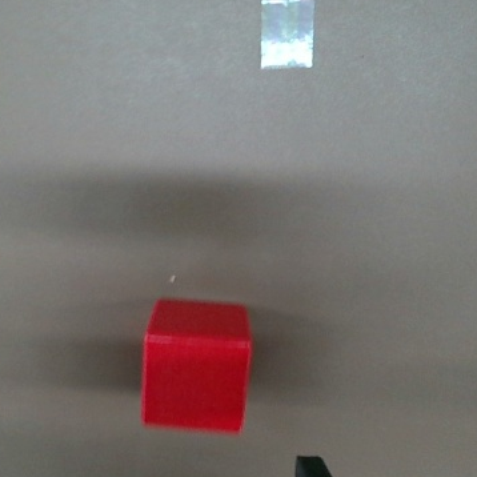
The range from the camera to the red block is 9.4 inches.
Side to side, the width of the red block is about 1.9 inches.
